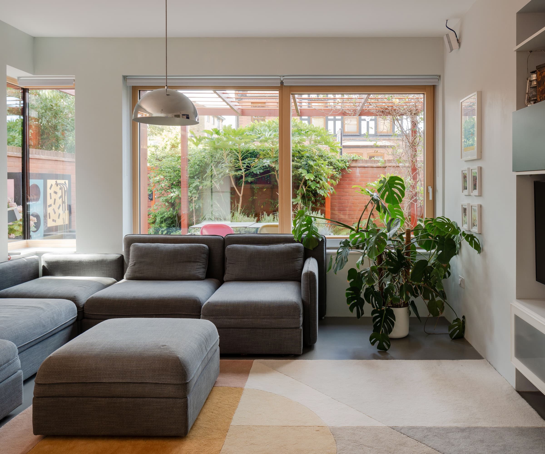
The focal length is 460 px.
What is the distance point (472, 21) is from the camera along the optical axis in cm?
350

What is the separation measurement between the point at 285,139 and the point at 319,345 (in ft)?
6.66

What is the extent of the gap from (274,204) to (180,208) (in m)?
0.94

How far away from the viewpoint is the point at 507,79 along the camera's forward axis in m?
2.82

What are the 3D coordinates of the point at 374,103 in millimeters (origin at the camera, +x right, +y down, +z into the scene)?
(992, -1205, 4465)

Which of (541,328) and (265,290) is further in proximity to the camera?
(265,290)

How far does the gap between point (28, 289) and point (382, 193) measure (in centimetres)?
291

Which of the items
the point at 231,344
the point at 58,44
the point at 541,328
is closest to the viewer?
the point at 541,328

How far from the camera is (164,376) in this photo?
2.17 meters

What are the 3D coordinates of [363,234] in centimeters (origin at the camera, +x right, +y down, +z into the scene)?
(73, 6, 367)

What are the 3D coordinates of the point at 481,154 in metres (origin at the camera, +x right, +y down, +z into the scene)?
(1.50, -0.53, 3.29)

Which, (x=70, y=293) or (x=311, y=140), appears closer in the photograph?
(x=70, y=293)

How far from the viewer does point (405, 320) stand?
3691 millimetres

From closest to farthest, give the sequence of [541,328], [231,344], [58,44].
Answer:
1. [541,328]
2. [231,344]
3. [58,44]

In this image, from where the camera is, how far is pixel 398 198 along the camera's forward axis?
3760 millimetres

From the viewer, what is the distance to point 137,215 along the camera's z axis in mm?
4617

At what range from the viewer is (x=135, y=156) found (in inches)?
180

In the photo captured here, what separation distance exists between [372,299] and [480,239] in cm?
94

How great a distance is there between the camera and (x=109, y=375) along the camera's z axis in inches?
85.7

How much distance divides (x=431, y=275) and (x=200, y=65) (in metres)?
2.81

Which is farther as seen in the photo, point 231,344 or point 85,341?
point 231,344

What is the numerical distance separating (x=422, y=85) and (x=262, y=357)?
2944mm

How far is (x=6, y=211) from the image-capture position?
4051mm
